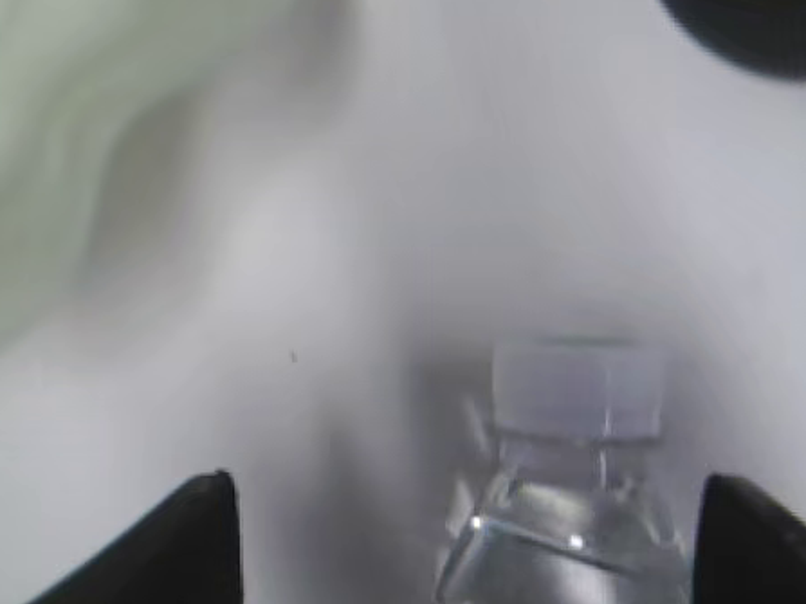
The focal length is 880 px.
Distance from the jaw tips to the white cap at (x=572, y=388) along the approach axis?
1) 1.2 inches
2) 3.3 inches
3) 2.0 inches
2

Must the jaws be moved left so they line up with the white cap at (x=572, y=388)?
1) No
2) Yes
1

